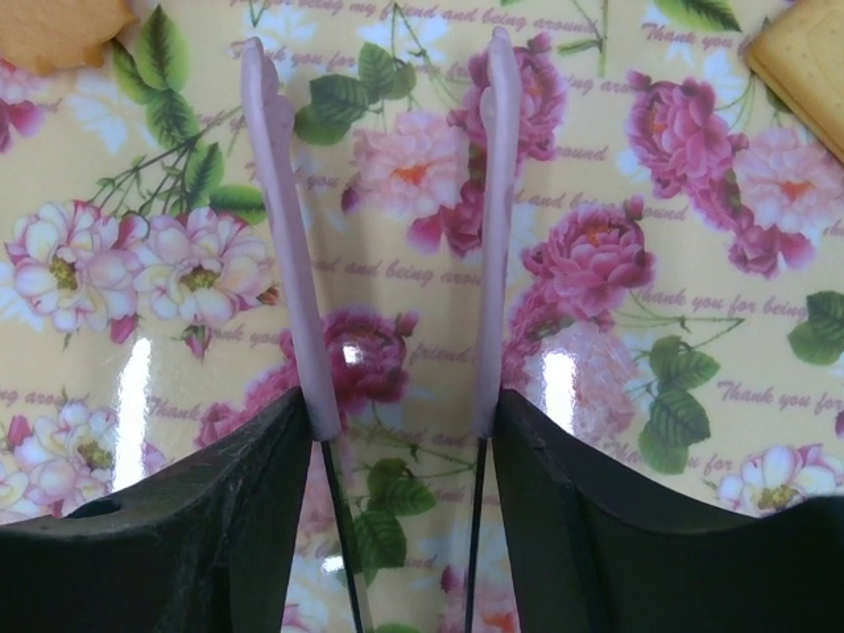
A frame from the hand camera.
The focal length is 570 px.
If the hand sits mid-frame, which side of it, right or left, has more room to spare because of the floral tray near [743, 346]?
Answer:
Left
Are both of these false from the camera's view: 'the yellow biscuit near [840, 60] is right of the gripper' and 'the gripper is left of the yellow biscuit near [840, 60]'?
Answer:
No
